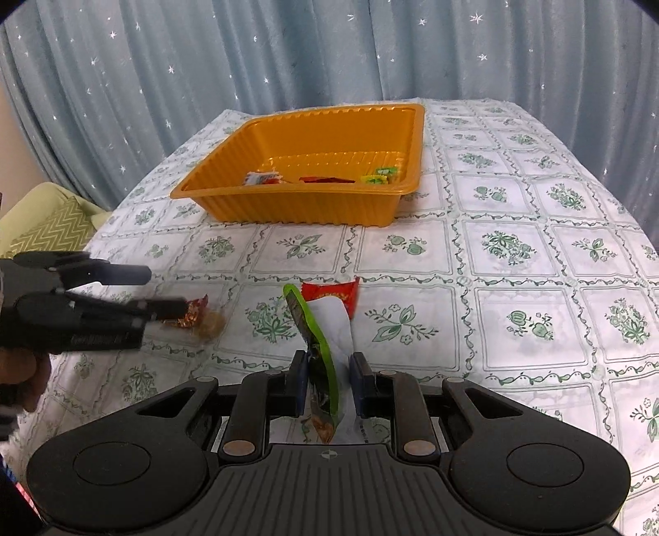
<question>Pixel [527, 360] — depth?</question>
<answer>7 inches</answer>
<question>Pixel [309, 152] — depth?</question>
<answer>17 inches</answer>
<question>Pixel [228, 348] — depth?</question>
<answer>9 inches</answer>
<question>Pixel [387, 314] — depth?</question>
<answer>9 inches</answer>
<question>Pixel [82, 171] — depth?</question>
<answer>36 inches</answer>
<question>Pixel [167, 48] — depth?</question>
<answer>23 inches</answer>
